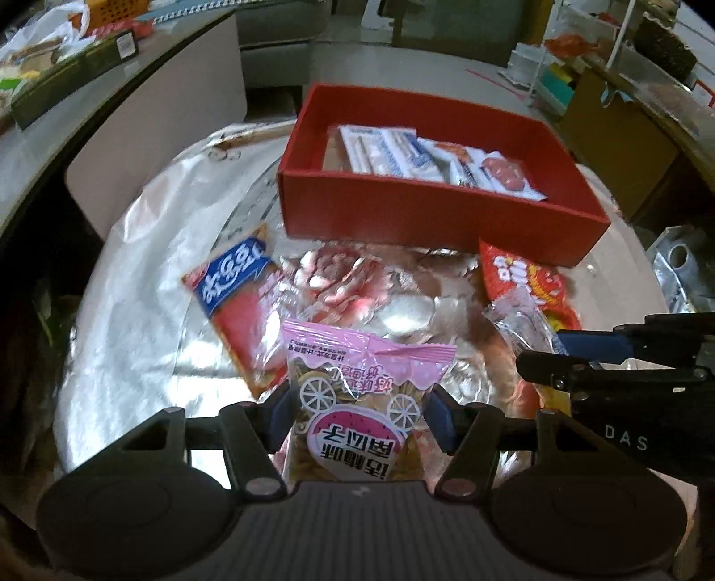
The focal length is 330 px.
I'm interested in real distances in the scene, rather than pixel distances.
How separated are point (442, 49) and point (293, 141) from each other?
1789 mm

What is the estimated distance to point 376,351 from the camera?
0.135 meters

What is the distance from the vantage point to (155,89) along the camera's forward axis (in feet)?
0.904

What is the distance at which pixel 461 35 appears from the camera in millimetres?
1288

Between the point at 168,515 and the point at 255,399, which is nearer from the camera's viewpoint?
the point at 168,515

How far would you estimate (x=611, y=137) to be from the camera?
55.6cm

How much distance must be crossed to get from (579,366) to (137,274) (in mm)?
318

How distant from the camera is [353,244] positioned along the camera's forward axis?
0.270 metres

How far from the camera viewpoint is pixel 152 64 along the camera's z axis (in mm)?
250

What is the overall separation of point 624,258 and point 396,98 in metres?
0.330

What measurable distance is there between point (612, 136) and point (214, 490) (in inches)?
36.81

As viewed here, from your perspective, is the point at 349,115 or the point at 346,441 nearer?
the point at 346,441

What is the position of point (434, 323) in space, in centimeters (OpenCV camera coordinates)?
(5.5, 1.0, 24.1)

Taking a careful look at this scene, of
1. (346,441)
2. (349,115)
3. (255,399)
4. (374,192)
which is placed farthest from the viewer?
(349,115)

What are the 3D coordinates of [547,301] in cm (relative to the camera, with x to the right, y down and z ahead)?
(14.6, -0.7, 23.1)

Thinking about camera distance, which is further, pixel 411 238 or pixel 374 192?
pixel 411 238

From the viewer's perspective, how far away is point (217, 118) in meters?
0.502

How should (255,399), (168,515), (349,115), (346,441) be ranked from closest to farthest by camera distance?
(168,515), (346,441), (255,399), (349,115)

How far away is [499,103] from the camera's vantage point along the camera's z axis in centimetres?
106.8

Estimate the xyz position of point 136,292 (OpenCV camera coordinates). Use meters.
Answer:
(-0.186, -0.015, 0.232)

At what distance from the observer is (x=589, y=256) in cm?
29.7

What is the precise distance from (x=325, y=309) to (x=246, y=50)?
78.7cm

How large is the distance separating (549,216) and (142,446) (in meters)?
0.287
